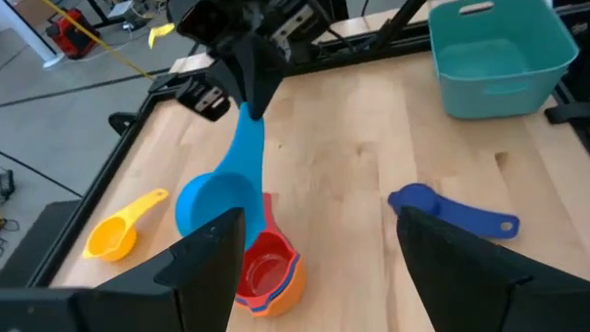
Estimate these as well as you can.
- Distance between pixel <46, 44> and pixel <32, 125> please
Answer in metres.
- 1.440 m
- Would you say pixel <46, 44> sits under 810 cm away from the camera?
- yes
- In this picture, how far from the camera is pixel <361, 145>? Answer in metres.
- 0.464 m
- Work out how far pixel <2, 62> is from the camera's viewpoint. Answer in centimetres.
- 424.6 cm
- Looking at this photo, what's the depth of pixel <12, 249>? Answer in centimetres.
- 187.7 cm
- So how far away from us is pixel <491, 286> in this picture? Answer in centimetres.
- 6.2 cm
